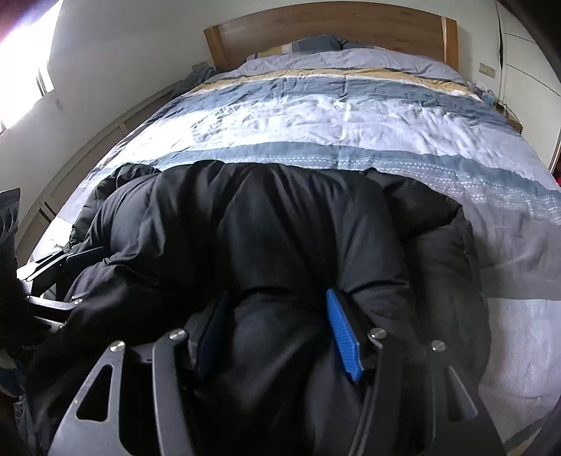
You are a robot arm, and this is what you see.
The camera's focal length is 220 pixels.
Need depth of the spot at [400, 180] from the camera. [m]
0.149 m

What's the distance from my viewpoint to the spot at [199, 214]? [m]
0.120 m

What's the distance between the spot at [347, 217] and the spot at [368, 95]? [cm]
60.9 cm

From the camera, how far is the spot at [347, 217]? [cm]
10.9 cm

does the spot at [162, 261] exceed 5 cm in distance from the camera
yes

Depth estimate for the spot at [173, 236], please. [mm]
111 mm

